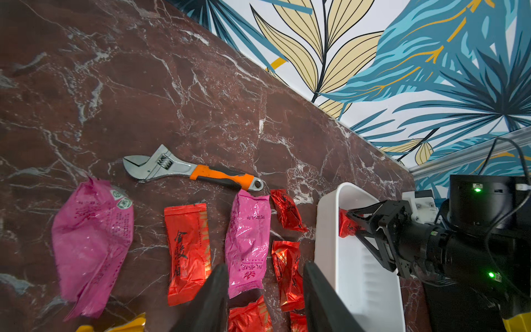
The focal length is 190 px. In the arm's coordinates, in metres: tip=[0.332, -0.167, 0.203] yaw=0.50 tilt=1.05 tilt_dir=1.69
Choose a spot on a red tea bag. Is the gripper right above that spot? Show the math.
Red tea bag: at (286, 254)
Where the gripper would land: (185, 266)
Error right in the image ≈ 0.149 m
Error up in the image ≈ 0.016 m
Image right, in the arm's axes = (cos(yaw), sin(yaw)) = (cos(0.50), sin(0.50)) = (0.878, 0.479)
Image up, in the arm's axes = (-sin(yaw), cos(yaw)) = (-0.479, 0.878)
Move = error right × image right + error up × image up = 0.149 × (0.878, 0.479) + 0.016 × (-0.479, 0.878) = (0.123, 0.085) m
New position = tip + move = (0.332, -0.167) + (0.123, 0.085) = (0.455, -0.082) m
Length of the move = √(0.123² + 0.085²) = 0.150 m
Lined up (within 0.02 m)? 0.150 ≥ 0.02, so no
